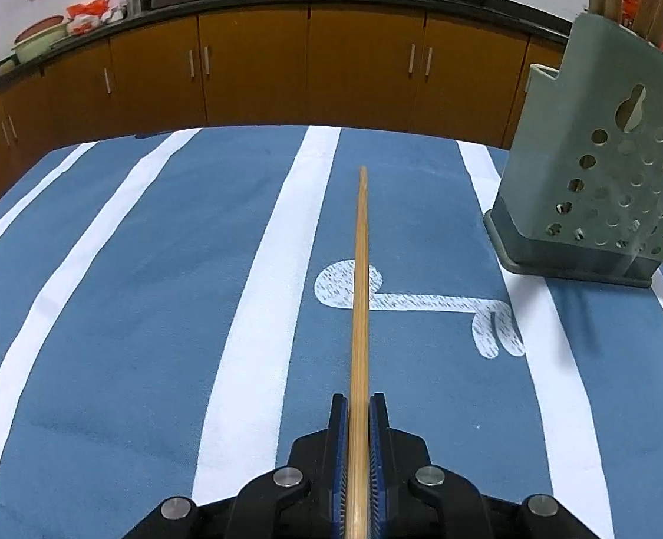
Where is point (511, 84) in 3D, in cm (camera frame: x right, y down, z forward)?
(64.1, -71.3, 110.8)

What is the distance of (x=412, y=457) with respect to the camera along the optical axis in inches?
3.11

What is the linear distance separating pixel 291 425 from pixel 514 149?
18.1 cm

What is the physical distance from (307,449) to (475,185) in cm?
22.9

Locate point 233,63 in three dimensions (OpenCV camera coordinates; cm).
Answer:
(-35.3, -73.4, 111.2)

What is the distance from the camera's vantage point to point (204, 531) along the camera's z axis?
58mm

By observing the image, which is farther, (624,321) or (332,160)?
(332,160)

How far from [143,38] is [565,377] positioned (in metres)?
1.488

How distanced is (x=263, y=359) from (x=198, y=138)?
240mm

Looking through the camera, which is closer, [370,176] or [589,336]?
[589,336]

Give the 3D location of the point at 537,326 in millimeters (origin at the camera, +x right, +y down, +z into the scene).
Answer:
(102, 26, 158)

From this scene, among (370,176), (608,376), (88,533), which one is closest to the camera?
(88,533)

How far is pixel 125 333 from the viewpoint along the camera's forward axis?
15.0 centimetres

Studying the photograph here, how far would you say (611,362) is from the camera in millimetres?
141

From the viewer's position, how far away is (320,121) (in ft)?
4.202

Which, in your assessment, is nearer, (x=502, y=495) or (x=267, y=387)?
(x=502, y=495)

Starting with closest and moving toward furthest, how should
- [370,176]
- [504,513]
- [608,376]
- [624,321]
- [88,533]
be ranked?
[504,513]
[88,533]
[608,376]
[624,321]
[370,176]

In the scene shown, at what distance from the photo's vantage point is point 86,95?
1.120 m

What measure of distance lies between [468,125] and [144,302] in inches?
53.92

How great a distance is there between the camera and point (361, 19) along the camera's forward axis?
1.005m

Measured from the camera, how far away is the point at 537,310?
166 mm

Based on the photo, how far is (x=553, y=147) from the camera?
0.139 meters

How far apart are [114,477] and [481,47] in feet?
4.597
